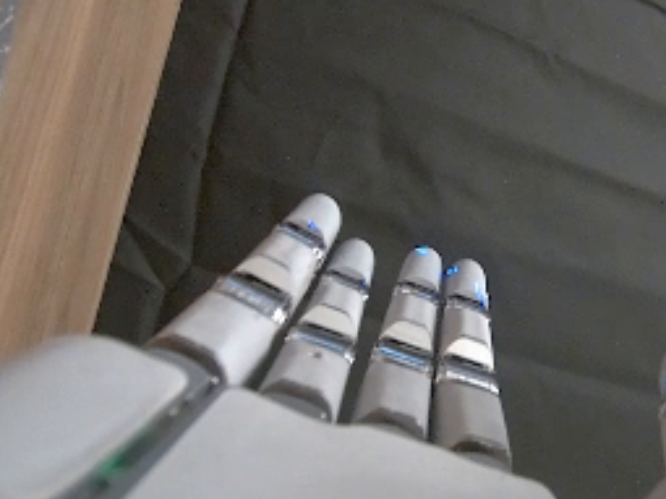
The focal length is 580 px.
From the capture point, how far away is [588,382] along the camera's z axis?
0.60 m

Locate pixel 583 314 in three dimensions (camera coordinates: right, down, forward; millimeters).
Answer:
(272, 65, 587)

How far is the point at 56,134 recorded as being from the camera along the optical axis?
0.40 meters

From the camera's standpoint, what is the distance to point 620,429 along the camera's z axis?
0.60 metres

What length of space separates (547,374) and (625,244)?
6.19 inches

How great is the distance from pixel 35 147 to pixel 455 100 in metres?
0.34

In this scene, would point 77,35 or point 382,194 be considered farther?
point 382,194

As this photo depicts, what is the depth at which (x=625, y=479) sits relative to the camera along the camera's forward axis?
610mm

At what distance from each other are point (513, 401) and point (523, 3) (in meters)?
0.38

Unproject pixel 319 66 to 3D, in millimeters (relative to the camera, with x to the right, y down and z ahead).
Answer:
(-4, -153, 562)

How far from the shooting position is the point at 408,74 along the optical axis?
56.2 cm

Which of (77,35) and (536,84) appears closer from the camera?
(77,35)

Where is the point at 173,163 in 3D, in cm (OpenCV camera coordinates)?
(-13.0, -6.8, 57.5)

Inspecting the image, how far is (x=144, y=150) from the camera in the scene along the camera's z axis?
0.57 meters

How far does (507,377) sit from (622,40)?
0.35 m

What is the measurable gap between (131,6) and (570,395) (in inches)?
20.19

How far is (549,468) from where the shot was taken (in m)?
0.61

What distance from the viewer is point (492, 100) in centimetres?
56.4

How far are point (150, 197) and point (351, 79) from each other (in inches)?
8.00

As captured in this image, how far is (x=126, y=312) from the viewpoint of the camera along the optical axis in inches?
23.31
